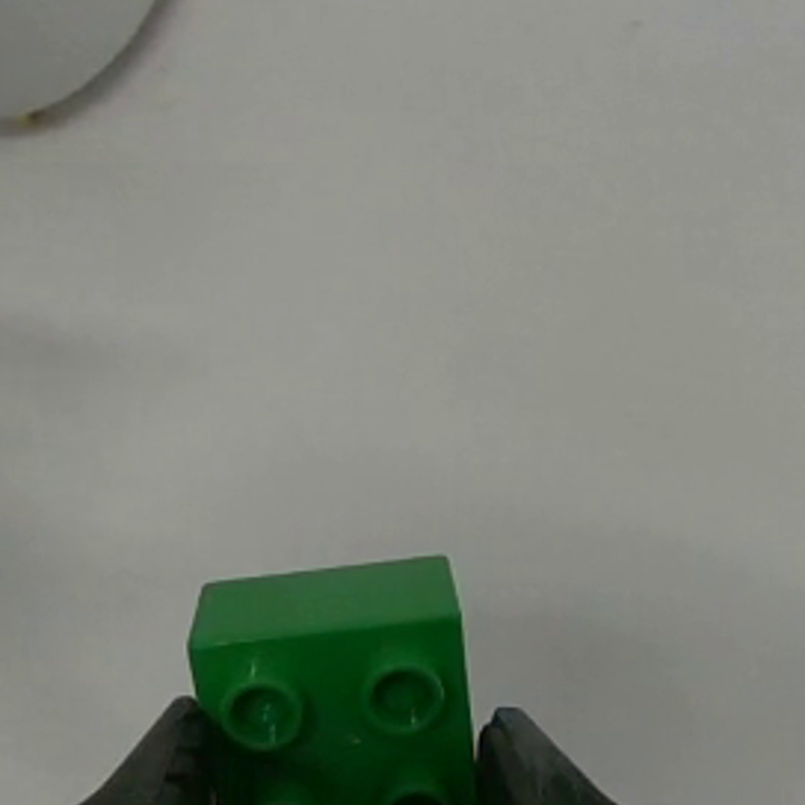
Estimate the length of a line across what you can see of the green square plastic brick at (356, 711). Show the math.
Real size ≈ 2.8 cm
Endpoints: (216, 728), (466, 699)
Size in the image = √((466 − 216)² + (728 − 699)²) = 252 px
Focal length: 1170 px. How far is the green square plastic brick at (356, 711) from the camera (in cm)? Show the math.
Distance = focal length × real size / size in the image = 1170 × 2.8 / 252 = 13.0 cm
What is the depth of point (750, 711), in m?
0.33
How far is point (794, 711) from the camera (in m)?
0.32
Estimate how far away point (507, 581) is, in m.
0.36
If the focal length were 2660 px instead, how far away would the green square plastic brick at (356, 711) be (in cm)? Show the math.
Distance = focal length × real size / size in the image = 2660 × 2.8 / 252 = 29.6 cm
